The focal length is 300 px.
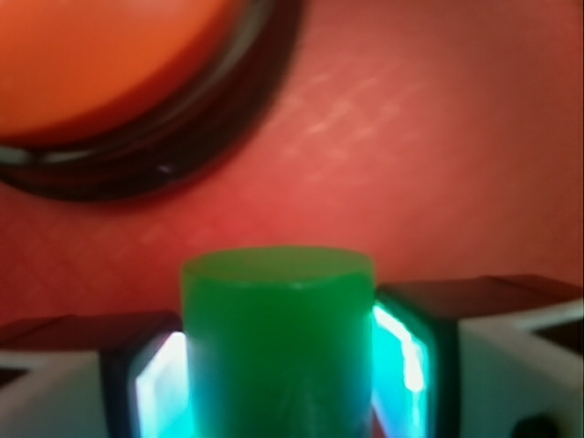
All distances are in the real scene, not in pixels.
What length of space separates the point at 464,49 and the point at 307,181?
0.194ft

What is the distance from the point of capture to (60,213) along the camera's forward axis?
7.7 cm

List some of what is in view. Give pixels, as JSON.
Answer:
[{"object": "cylinder", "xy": [278, 346]}]

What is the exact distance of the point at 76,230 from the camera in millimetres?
77

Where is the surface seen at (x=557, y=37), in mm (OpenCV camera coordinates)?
(88, -58, 81)

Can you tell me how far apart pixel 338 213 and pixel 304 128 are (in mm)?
24

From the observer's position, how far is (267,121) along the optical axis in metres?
0.079

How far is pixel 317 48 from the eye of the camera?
0.079m

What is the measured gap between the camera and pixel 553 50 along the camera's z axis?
0.264ft

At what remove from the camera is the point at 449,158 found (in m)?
0.080

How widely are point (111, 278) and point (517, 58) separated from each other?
0.131m

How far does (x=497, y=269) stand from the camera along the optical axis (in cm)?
8.1

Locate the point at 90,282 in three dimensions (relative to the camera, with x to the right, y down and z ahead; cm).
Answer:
(-5.0, 1.6, 7.8)

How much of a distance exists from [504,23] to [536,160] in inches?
1.65

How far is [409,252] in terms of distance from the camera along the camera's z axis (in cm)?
8.0
